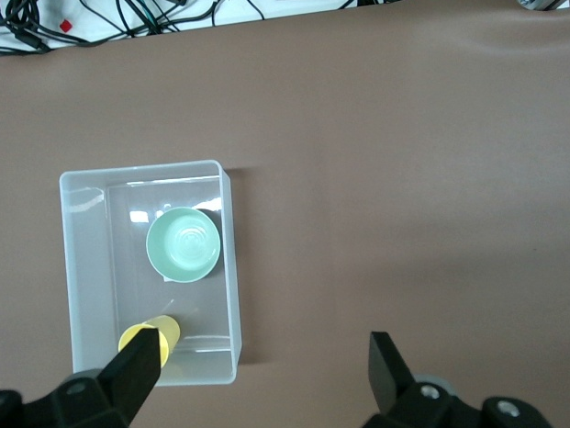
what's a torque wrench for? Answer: It tightens a fastener to a set torque.
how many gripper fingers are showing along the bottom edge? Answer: Two black gripper fingers are showing along the bottom edge.
How far from the camera would you say the bowl at (x=184, y=242) is (centimeters)? Just the number. Answer: 60.9
Tell me how far into the scene the spot at (x=206, y=68) sits, measured from the camera. [centimeters] Just the number. Answer: 61.1
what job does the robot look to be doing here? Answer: It seems to be putting dishes into a container or taking them out.
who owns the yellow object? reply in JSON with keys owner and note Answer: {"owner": null, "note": "can't tell who owns it from a photo"}
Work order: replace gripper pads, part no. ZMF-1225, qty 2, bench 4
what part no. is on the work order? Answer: ZMF-1225
